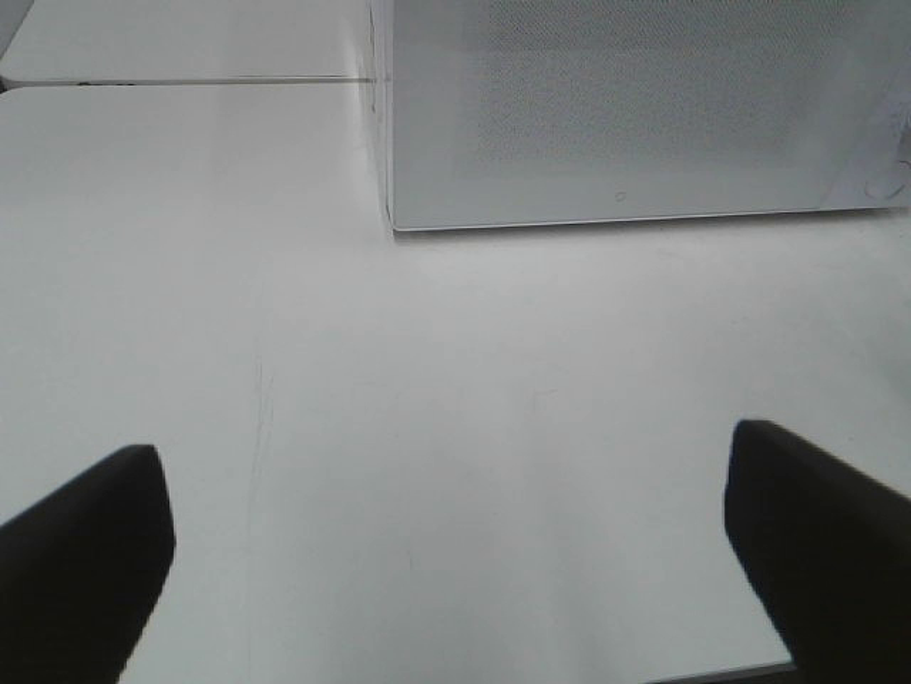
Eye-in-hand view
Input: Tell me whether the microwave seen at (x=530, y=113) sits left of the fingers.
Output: No.
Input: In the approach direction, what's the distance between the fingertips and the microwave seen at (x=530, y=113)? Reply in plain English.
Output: The approach depth from the fingertips to the microwave seen at (x=530, y=113) is about 38.0 cm.
